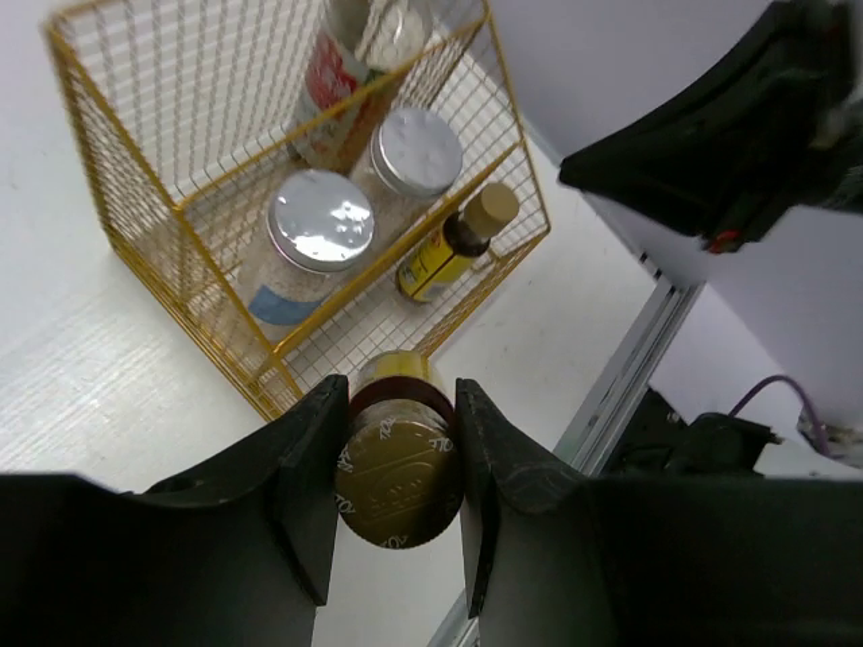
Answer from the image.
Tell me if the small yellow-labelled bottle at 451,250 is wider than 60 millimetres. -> No
